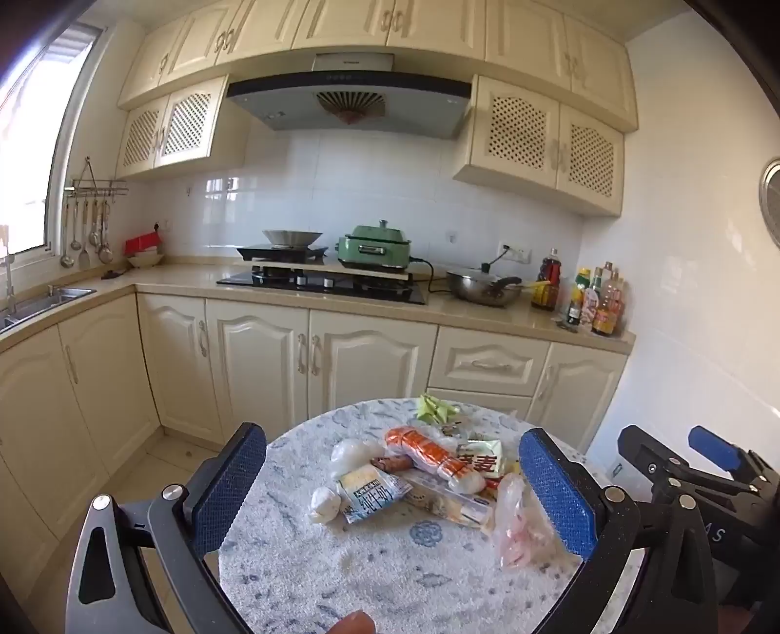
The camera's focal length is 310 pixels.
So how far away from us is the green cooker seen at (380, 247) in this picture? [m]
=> The camera is 0.933 meters from the green cooker seen at (380, 247).
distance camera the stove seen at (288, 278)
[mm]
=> Around 1071 millimeters.
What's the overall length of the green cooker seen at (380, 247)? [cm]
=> 23.9 centimeters or so.
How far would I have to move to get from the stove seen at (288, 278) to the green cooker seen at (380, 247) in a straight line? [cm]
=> It's about 38.0 centimeters.
